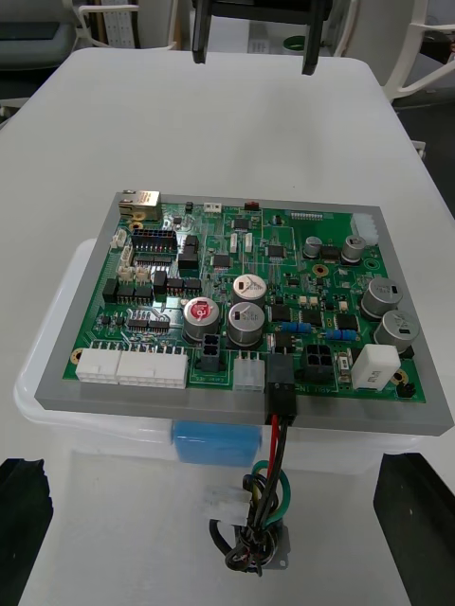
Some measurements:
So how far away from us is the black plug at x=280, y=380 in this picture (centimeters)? 16.6 cm
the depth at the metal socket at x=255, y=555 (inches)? 8.2 in
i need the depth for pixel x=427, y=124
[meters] 2.428 m
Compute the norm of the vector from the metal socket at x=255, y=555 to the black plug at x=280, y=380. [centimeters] 11.6 cm
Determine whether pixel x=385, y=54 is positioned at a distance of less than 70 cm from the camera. no
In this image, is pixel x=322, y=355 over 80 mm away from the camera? yes
